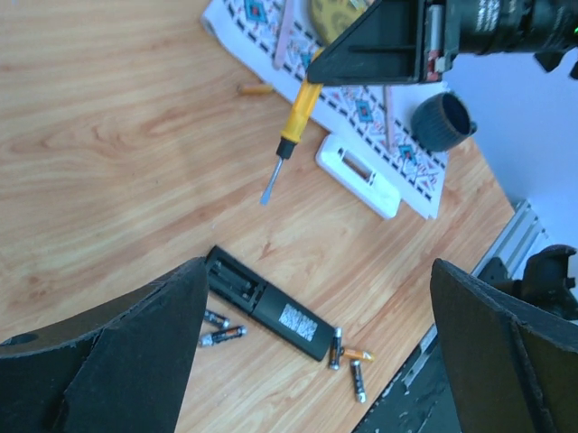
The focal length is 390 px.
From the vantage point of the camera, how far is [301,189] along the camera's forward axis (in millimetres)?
453

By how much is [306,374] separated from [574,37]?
1.195 feet

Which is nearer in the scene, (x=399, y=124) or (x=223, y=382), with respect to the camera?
(x=223, y=382)

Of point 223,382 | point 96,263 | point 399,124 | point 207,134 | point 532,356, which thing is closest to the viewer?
point 532,356

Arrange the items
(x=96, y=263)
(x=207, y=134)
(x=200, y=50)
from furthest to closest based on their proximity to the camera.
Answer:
(x=200, y=50)
(x=207, y=134)
(x=96, y=263)

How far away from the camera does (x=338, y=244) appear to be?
45.7cm

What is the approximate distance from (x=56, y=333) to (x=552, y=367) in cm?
9.6

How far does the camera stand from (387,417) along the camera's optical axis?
0.416m

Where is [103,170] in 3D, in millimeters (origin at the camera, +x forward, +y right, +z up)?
(346, -157, 40)

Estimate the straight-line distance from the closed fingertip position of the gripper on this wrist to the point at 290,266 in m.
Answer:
0.267

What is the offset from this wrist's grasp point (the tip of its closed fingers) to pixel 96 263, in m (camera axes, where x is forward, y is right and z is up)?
(0.173, -0.163, -0.019)

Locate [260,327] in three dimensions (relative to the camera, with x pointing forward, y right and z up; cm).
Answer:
(37.6, -2.6, -10.6)

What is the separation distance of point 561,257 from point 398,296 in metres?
0.207

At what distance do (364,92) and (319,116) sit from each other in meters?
0.113

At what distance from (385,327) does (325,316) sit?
88 millimetres

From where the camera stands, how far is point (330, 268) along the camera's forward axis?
441mm

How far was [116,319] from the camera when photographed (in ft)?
0.293

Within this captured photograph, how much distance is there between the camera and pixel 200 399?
1.078 ft

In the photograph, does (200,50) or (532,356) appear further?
(200,50)

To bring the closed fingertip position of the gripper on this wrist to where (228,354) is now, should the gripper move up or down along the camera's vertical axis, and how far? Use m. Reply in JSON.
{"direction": "down", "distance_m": 0.104}

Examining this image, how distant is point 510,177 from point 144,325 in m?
0.820

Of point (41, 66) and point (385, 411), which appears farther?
point (385, 411)

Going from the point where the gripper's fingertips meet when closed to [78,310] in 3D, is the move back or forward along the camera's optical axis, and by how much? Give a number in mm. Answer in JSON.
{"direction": "forward", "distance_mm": 157}

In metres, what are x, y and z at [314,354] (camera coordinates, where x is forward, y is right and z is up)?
(0.379, 0.026, -0.135)

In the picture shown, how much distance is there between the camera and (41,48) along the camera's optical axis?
35.1cm

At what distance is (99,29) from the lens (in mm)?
384

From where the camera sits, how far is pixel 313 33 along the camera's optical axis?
54.3 cm
